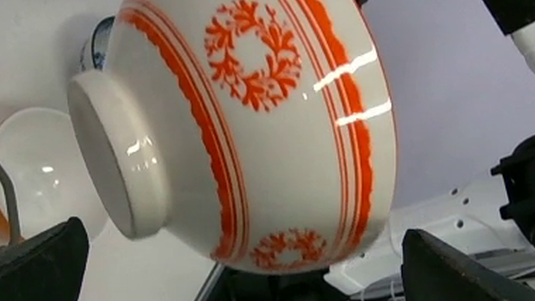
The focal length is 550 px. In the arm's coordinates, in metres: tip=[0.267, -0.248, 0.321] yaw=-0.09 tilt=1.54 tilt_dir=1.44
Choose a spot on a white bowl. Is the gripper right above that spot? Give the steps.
White bowl: pixel (35, 148)
Spot straight below the gripper: (242, 237)
Gap right in the image ≈ 0.082 m (measured in the arm's xy plane; from this camera angle, the point appears left of the landing spot)
Gap up in the image ≈ 0.214 m
Image right, in the arm's axes = (cos(yaw), sin(yaw)) = (cos(-0.09), sin(-0.09)) = (0.996, -0.090)
Image up, in the arm's axes = (-sin(yaw), cos(yaw)) = (0.090, 0.996)
Move = gap right * image right + gap up * image up = 0.082 * (0.996, -0.090) + 0.214 * (0.090, 0.996) = (0.101, 0.206) m
Target = tip + move = (0.267, -0.248) + (0.101, 0.206) = (0.368, -0.042) m
Length of the move = sqrt(0.101^2 + 0.206^2) = 0.229 m
Lined up (within 0.02 m)? 0.229 >= 0.02, so no
